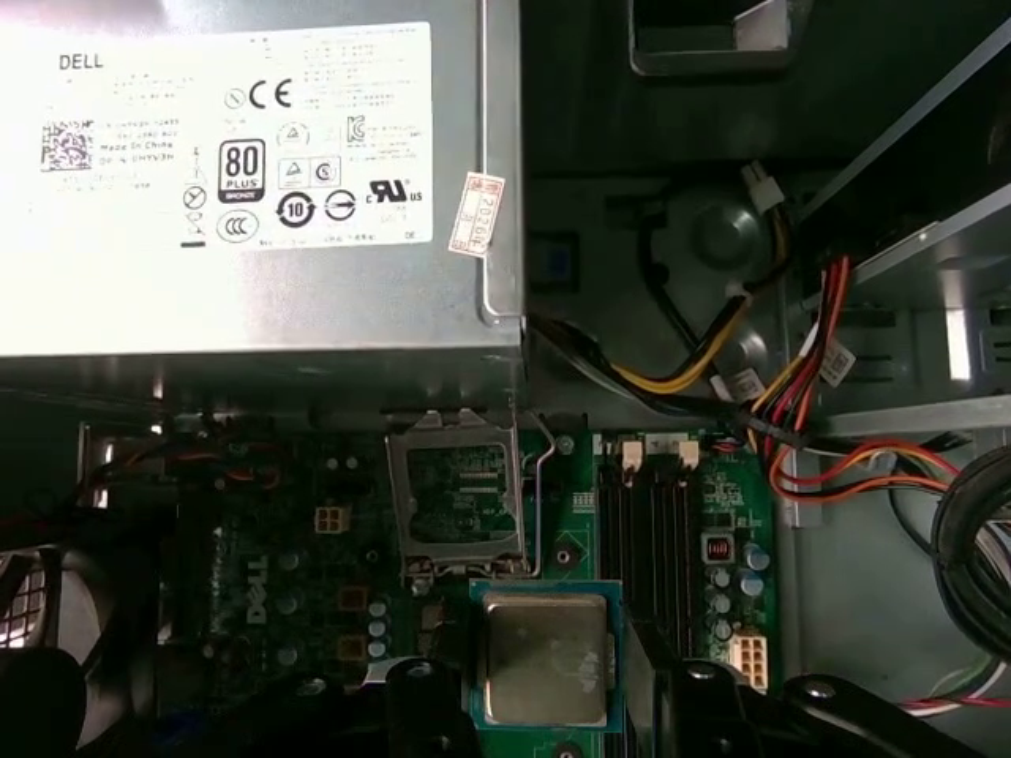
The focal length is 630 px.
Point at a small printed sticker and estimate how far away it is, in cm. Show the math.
Pixel: (482, 190)
Endpoints: (467, 253), (486, 175)
Apparent span = √((486 − 467)² + (253 − 175)²) = 80 px
True span ≈ 1.5 cm
Depth = focal length × true span ÷ apparent span = 630 × 1.5 ÷ 80 = 11.8 cm
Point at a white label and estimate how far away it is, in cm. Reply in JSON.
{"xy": [264, 141], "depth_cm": 11.4}
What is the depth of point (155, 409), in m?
0.235
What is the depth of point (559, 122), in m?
0.216
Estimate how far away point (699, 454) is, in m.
0.242
